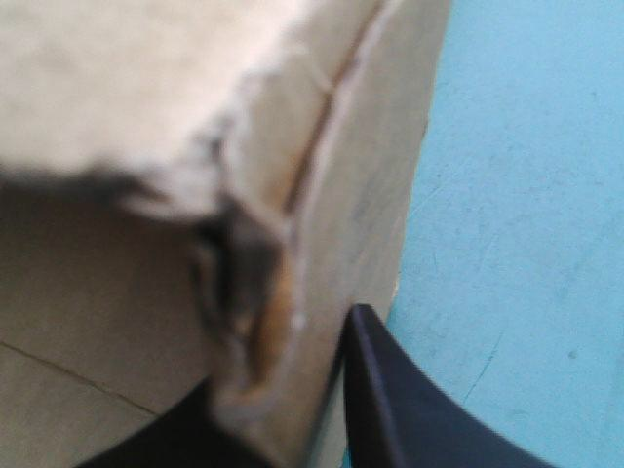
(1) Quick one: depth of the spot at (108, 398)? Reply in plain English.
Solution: Looks like 23.7cm.
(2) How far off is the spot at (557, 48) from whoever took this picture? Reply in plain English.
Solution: About 33.0cm.
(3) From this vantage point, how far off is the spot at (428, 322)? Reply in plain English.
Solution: 24.4cm or so.
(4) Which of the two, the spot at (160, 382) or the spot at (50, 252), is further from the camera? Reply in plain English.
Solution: the spot at (50, 252)
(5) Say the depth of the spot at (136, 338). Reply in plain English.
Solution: Looks like 25.0cm.
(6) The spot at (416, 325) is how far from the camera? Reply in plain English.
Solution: It's about 24.4cm away.
